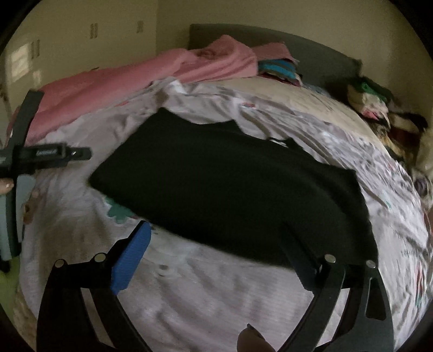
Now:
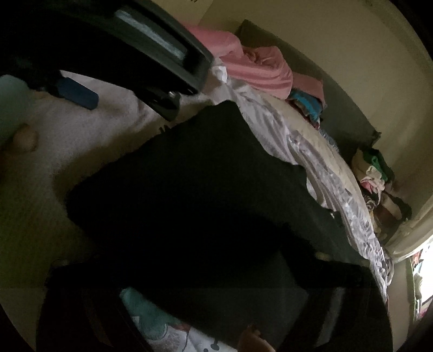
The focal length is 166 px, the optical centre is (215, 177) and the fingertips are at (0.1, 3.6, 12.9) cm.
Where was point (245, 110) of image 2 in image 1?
[188, 105]
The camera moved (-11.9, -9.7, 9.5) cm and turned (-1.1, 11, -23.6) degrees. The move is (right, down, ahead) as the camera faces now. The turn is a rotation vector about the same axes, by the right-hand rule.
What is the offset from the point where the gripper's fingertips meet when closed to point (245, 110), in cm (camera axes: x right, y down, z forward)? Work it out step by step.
Match in image 1: (188, 105)
Lens distortion: small
Corrected for the turn = (188, 105) rotated by (1.1, -11, 23.6) degrees = (188, 87)
Disparity in x = 188 - 245 = -57 px
Pixels from centre = 188 - 215 = -27 px
Depth = (focal length · move right - pixels from centre · move ahead) / disparity = (166 · (-11.9) - (-27) · 9.5) / (-57) = (-1975.4 - (-256.5)) / (-57) = -1718.9 / (-57) = 30.2 cm
Right of the camera ≈ 5.8 cm
Down from the camera ≈ -13.2 cm
Offset = (right, down, depth) - fingertips = (5.8, -13.2, 30.2) - (0.1, 3.6, 12.9) = (5.7, -16.8, 17.3) cm
If I closed now, would that point be between the fingertips? no
